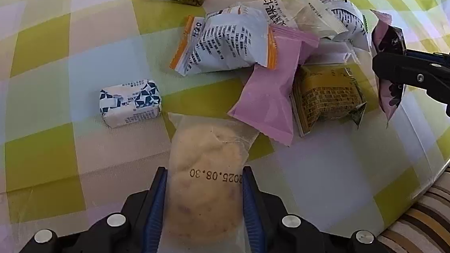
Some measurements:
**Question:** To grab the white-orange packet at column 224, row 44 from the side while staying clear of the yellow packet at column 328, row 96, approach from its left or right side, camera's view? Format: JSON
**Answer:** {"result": "left"}

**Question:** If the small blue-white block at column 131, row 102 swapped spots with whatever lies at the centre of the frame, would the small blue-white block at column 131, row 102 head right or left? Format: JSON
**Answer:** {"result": "right"}

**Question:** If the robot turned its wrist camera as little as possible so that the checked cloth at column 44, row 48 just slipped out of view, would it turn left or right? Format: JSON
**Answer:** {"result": "right"}

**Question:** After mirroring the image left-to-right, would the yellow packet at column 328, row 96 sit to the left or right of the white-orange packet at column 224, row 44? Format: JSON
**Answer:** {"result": "left"}

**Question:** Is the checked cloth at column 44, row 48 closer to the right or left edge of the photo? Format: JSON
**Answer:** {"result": "left"}

